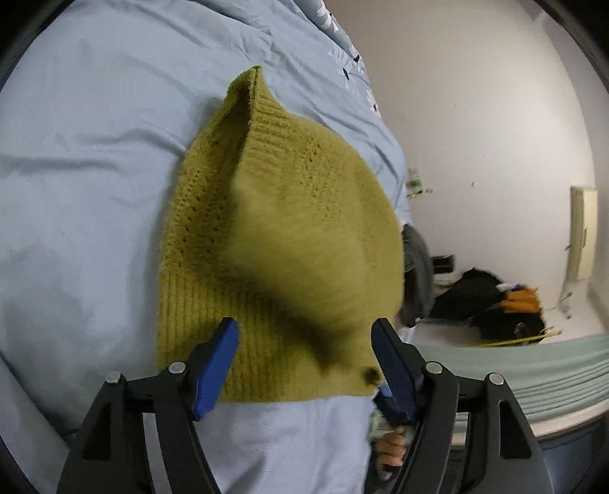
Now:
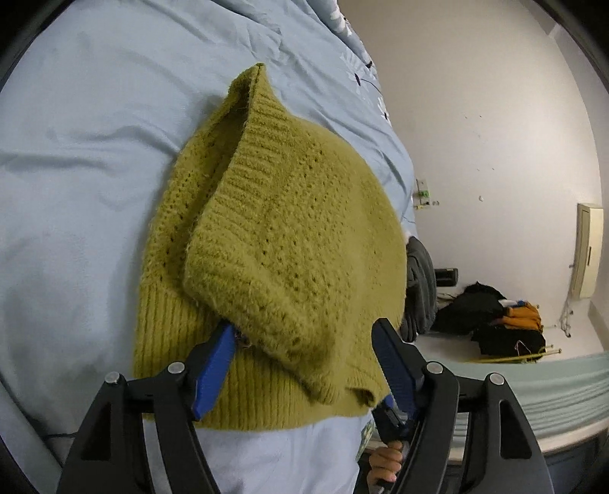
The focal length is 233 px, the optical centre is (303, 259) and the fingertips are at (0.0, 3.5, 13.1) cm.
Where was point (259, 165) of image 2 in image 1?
[268, 158]
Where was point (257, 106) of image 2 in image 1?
[259, 106]
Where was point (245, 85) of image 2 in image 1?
[244, 87]
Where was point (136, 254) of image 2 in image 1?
[152, 246]
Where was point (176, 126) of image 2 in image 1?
[180, 127]
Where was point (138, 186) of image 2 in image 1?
[148, 184]
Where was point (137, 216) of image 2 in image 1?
[150, 212]
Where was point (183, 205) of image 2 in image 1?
[195, 198]
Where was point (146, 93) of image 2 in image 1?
[150, 97]
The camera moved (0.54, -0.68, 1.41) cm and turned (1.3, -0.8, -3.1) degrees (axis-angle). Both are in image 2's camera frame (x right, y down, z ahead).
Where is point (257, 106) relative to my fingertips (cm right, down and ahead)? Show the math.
Same point in image 1: (259, 106)
Lens distortion: too large to triangulate
Depth ~ 12.1 cm
Right of the camera ~ -2.9 cm
Down from the camera ~ -9.6 cm
From the fingertips = (right, down, depth) - fingertips = (-2.9, -9.6, 12.1) - (0.0, 3.5, 13.1) = (-2.9, -13.1, -1.0) cm
Between the fingers? no
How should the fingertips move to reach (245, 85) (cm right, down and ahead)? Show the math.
Same point in image 1: (244, 87)
Lens distortion: too large to triangulate
Depth ~ 13.5 cm
Right of the camera ~ -4.3 cm
Down from the camera ~ -13.1 cm
From the fingertips = (right, down, depth) - fingertips = (-4.3, -13.1, 13.5) - (0.0, 3.5, 13.1) = (-4.3, -16.6, 0.4) cm
Between the fingers? no
